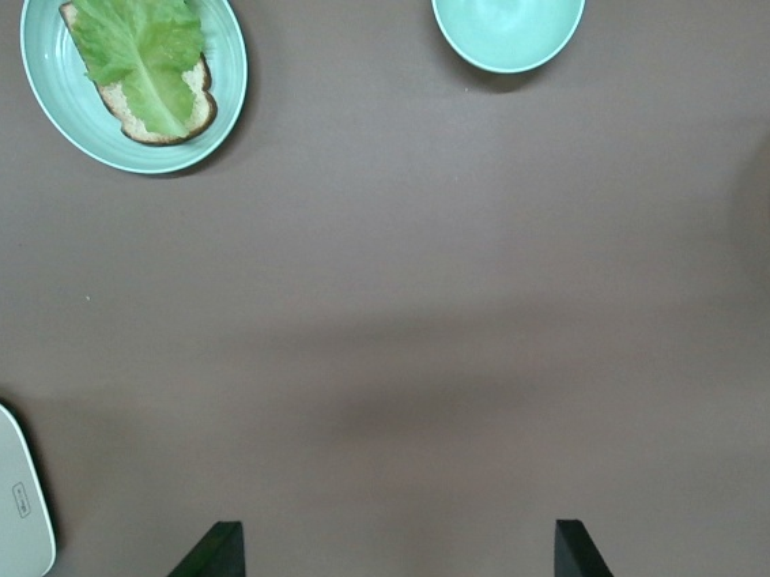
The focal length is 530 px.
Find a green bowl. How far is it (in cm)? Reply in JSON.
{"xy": [501, 34], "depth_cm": 49.2}
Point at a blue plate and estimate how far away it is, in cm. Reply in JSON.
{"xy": [68, 98], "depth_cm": 49.6}
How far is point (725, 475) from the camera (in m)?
0.628
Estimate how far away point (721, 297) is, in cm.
57.6
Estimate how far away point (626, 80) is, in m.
0.519
